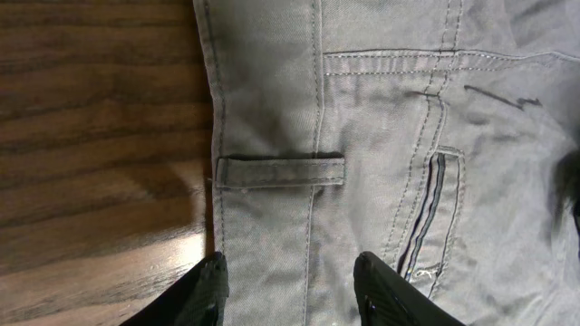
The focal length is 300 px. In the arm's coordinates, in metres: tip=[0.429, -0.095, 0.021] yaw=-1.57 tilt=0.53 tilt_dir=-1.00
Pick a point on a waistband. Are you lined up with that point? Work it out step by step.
Waistband: pixel (273, 227)
Where the gripper would land: (261, 237)
Gap right in the image ≈ 0.005 m
Gap up in the image ≈ 0.003 m
Image right, in the arm's axes = (cos(yaw), sin(yaw)) = (cos(-1.57), sin(-1.57)) = (0.001, -1.000)
Image up, in the arm's axes = (-sin(yaw), cos(yaw)) = (1.000, 0.001)
Move = gap right · image right + gap up · image up = 0.005 · (0.001, -1.000) + 0.003 · (1.000, 0.001) = (0.003, -0.005) m
Goal = tip + move = (0.429, -0.095) + (0.003, -0.005) = (0.432, -0.100) m
Distance to move = √(0.003² + (-0.005)²) = 0.006 m
Lined up (within 0.02 m)? 0.006 < 0.02, so yes
